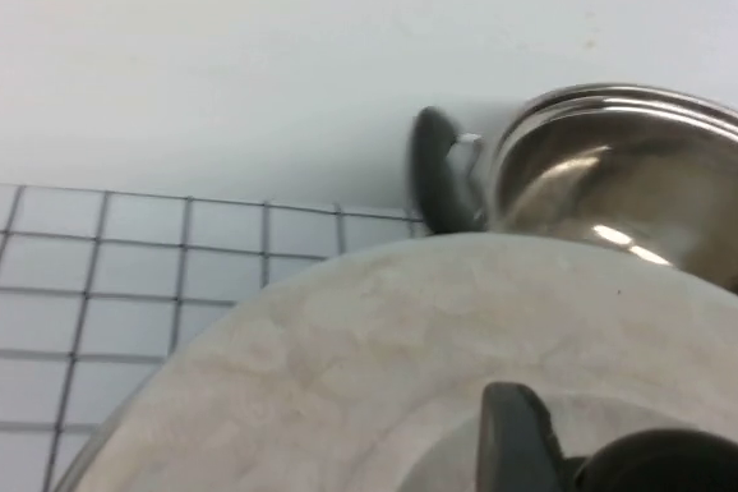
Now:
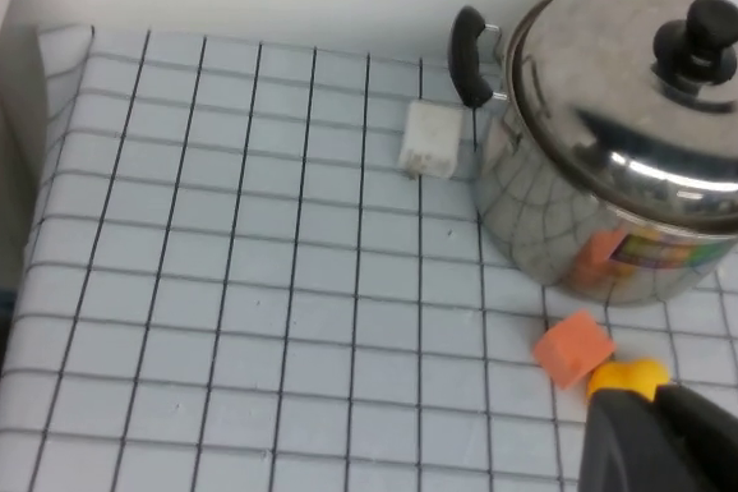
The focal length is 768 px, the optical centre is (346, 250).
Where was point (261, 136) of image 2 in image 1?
[102, 332]
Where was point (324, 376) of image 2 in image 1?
out of view
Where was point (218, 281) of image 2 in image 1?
out of view
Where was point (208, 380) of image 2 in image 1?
out of view
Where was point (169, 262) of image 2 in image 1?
out of view
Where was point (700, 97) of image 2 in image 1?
out of view
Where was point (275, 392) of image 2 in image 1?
out of view
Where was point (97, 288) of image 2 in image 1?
out of view
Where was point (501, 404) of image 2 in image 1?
out of view
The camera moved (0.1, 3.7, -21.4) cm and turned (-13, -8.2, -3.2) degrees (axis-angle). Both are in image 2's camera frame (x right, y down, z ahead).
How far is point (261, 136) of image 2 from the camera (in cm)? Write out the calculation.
In image 1: (102, 332)
Lens distortion: small
Corrected for the turn = (102, 332) rotated by (13, 8.2, 3.2) degrees = (219, 147)
Disparity in x = 219 − 261 = -42 px
Pixels from centre = 219 − 346 = -127 px
Depth = (focal length × move right − pixels from centre × move ahead) / disparity = (768 × 0.1 − (-127) × (-21.4)) / (-42) = (76.8 − 2717.8) / (-42) = -2641 / (-42) = 62.9 cm
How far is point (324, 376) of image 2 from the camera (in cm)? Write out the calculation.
In image 1: out of view, so can't triangulate
Estimated depth ≈ 53.2 cm
